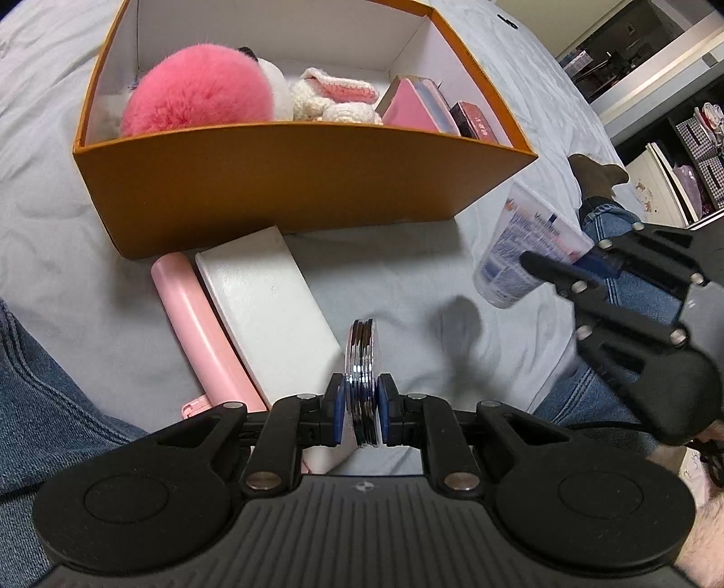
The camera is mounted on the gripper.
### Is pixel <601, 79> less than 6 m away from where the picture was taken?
Yes.

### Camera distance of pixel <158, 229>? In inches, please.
6.6 in.

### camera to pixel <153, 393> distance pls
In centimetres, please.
17.1 cm.

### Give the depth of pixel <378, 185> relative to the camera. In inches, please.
8.3 in.

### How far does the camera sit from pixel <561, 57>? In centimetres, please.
159.2 cm.

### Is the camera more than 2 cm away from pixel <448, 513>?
Yes.

